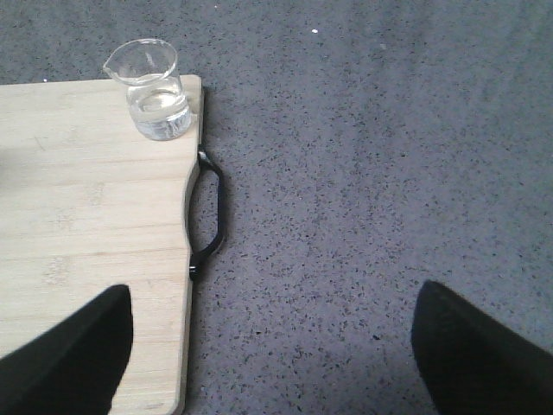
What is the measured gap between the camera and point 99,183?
0.31 m

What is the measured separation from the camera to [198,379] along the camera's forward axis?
250 mm

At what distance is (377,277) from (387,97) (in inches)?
7.05

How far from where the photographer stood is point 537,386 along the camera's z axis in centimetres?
6.9

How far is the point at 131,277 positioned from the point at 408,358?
177mm

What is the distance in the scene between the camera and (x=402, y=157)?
1.129ft

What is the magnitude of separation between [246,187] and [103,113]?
139mm

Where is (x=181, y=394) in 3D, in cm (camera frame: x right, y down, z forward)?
(-5.3, 10.7, 23.3)

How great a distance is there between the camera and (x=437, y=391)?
0.10 metres

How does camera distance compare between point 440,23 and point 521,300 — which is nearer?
point 521,300

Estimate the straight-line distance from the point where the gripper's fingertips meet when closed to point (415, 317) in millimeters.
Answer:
37

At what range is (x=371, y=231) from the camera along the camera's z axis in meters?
0.30

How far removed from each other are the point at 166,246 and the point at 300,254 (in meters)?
0.09

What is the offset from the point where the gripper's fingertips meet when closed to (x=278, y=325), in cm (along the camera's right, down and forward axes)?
(-0.1, 4.8, 15.0)

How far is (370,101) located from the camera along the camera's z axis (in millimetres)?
382

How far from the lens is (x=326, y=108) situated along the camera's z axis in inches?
14.90

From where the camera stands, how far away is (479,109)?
37.2 centimetres

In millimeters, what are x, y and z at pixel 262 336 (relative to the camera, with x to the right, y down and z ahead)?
(-11, 86, 263)

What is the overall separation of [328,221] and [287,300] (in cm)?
6.8

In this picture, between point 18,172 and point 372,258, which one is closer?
point 372,258

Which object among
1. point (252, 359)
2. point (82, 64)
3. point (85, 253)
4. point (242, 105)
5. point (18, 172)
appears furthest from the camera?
point (82, 64)

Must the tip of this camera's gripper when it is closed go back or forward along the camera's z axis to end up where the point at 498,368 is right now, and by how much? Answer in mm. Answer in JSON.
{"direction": "back", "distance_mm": 37}

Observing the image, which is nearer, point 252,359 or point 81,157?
point 252,359

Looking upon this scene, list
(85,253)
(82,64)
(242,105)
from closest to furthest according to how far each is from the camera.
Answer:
1. (85,253)
2. (242,105)
3. (82,64)

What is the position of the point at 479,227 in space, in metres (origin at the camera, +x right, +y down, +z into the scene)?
(0.143, 0.021, 0.305)

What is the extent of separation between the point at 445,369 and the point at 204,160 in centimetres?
26.3

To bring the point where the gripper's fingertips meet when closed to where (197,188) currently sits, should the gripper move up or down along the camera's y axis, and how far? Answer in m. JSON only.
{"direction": "up", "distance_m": 0.039}
